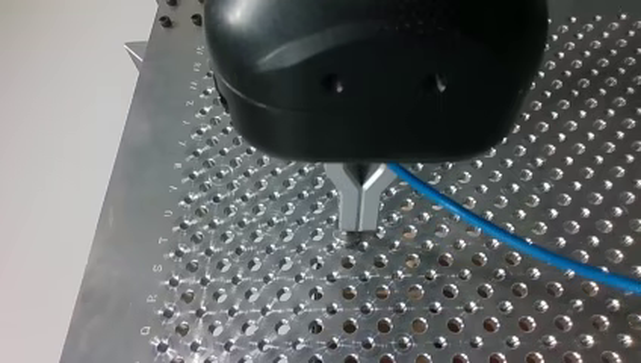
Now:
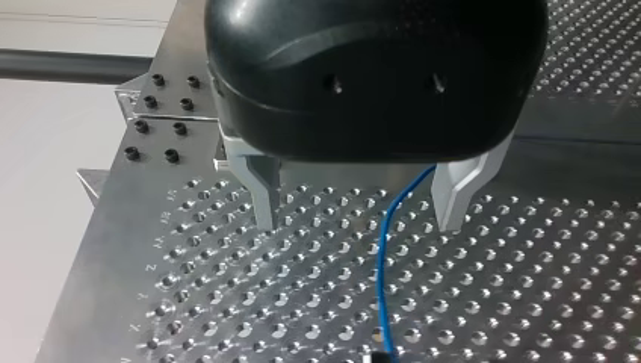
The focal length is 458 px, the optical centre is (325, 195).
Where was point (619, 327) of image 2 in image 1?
[585, 113]
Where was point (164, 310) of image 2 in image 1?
[203, 131]
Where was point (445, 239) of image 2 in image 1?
hidden
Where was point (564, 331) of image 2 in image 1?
[534, 120]
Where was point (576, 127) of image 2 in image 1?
out of view
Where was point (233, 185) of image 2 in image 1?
hidden
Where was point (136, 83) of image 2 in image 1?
out of view
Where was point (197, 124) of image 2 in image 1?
out of view
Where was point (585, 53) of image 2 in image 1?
out of view
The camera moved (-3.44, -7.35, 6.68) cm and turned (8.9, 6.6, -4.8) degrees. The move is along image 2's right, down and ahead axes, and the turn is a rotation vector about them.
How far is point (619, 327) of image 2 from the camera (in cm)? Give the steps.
In image 1: (585, 113)
Lens distortion: small
Without the rotation = (585, 113) rotated by (-8.9, -6.6, 4.8) degrees = (519, 206)
Disparity in y = 206 - 327 = -121 px
Pixels from centre = 206 - 195 = 11 px
Depth = (focal length * move down - pixels from centre * move ahead) / disparity = (458 * (-7.35) - 11 * 6.68) / (-121) = (-3366.3 - 73.48) / (-121) = -3439.78 / (-121) = 28.4 cm
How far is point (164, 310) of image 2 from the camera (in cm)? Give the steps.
In image 1: (203, 131)
Lens distortion: small
Without the rotation = (203, 131) rotated by (-8.9, -6.6, 4.8) degrees = (149, 189)
Disparity in y = 189 - 310 = -121 px
Pixels from centre = 189 - 195 = -6 px
Depth = (focal length * move down - pixels from centre * move ahead) / disparity = (458 * (-7.35) - (-6) * 6.68) / (-121) = (-3366.3 - (-40.08)) / (-121) = -3326.22 / (-121) = 27.5 cm
